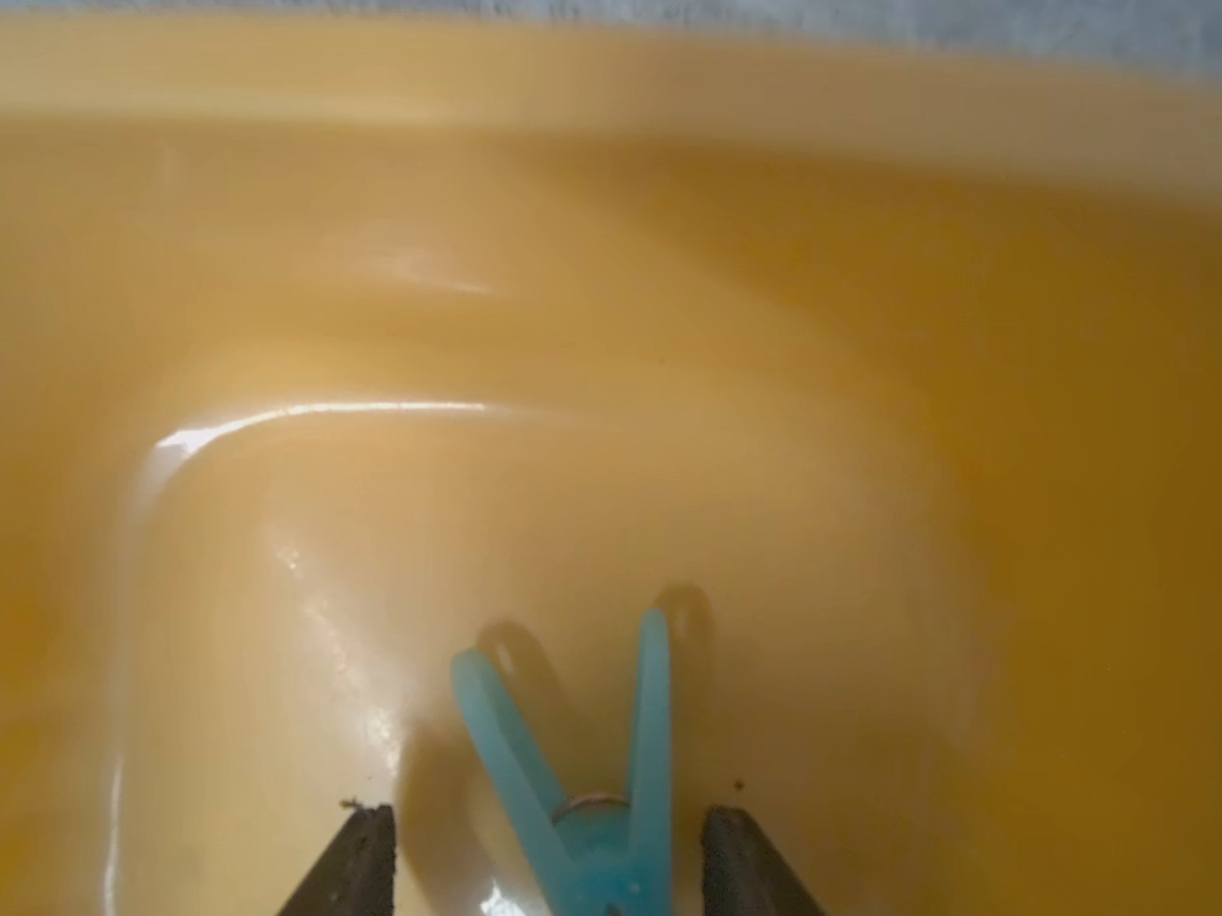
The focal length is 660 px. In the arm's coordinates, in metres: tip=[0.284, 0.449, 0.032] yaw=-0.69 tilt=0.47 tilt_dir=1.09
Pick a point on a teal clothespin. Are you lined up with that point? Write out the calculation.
Teal clothespin: at (602, 855)
Spot straight below the gripper: (551, 832)
Offset right in the picture ≈ 0.008 m
Offset up in the picture ≈ -0.003 m
Picture right, in the arm's axes = (cos(yaw), sin(yaw)) = (cos(-0.69), sin(-0.69)) = (0.771, -0.637)
Picture up, in the arm's axes = (-sin(yaw), cos(yaw)) = (0.637, 0.771)
Move = offset right × picture right + offset up × picture up = 0.008 × (0.771, -0.637) + (-0.003) × (0.637, 0.771) = (0.004, -0.007) m
New position = tip + move = (0.284, 0.449) + (0.004, -0.007) = (0.288, 0.442) m
Length of the move = √(0.004² + (-0.007)²) = 0.008 m
Lined up (within 0.02 m)? 0.008 < 0.02, so yes
